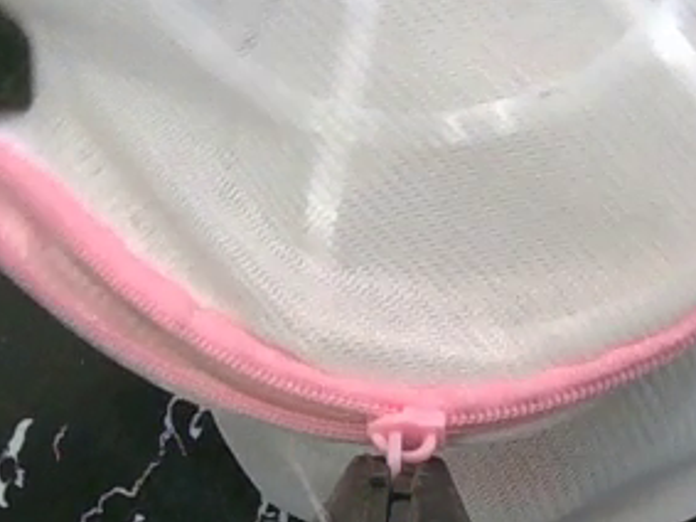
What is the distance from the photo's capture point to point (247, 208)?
145 mm

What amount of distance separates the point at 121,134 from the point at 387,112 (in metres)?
0.04

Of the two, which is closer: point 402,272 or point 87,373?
point 402,272

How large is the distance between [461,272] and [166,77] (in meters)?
0.05

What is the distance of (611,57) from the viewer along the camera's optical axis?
131 mm

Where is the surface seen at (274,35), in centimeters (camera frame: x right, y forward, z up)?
(-0.9, 14.2, 2.9)

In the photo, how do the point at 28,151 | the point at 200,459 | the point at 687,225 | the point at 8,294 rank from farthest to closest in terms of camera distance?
the point at 8,294
the point at 200,459
the point at 28,151
the point at 687,225

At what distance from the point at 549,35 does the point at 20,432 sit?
21.4 cm

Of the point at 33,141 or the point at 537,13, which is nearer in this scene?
the point at 537,13

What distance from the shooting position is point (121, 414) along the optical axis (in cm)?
29.0

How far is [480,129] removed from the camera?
0.442 feet

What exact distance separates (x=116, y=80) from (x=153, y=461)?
15.3 cm

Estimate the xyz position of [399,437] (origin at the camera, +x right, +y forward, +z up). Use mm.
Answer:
(7, 136, -23)

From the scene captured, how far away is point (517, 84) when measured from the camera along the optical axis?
0.13 m

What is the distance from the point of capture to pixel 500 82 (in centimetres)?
13.4

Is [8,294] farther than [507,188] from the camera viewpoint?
Yes

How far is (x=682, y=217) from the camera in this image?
0.13m

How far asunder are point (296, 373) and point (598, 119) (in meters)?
0.05

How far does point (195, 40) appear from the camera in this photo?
0.15 metres

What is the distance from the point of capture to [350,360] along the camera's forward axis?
139 mm

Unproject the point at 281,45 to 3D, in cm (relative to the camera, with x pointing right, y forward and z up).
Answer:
(-0.8, 14.2, 2.7)

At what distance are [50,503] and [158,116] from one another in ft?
0.56

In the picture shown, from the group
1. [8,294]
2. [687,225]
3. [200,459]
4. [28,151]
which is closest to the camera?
[687,225]
